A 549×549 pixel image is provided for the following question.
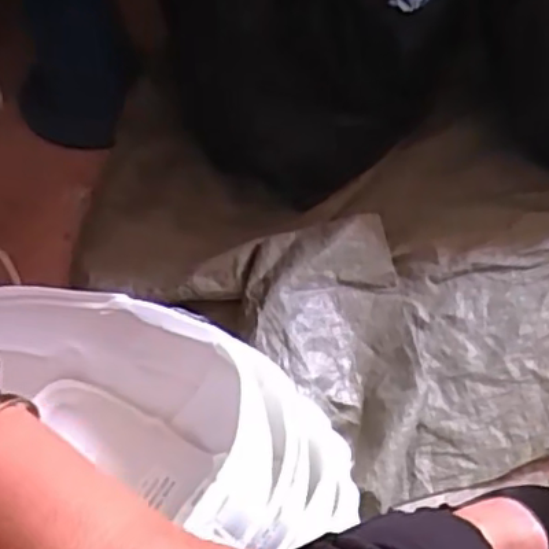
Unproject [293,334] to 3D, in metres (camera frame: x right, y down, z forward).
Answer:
(0.022, 0.067, 0.872)

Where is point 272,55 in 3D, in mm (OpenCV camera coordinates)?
(-2, -288, 1006)

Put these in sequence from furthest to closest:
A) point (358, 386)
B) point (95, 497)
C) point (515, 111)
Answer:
point (515, 111) → point (358, 386) → point (95, 497)

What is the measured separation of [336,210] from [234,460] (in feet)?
1.881

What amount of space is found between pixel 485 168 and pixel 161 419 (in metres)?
0.675

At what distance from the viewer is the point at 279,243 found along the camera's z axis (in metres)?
0.944

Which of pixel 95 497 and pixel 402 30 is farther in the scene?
pixel 402 30

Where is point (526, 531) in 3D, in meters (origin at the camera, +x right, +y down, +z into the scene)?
(0.242, 0.248, 0.721)

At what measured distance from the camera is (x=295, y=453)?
0.524 m

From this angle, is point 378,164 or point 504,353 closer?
point 504,353

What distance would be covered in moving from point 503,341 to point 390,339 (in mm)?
144

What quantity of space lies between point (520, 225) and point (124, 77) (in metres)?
0.578

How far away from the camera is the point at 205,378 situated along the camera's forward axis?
51.7cm

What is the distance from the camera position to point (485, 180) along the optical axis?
103.2cm

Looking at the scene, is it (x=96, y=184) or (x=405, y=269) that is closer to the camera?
(x=405, y=269)

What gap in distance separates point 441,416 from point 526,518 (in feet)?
0.508

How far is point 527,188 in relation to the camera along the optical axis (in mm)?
1032

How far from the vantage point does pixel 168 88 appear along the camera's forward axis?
3.515 ft

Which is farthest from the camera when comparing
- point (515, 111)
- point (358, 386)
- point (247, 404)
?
point (515, 111)

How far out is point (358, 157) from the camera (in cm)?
103.4

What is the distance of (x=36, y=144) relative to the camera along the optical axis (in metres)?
1.102

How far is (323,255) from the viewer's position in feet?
3.083

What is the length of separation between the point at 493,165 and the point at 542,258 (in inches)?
5.98
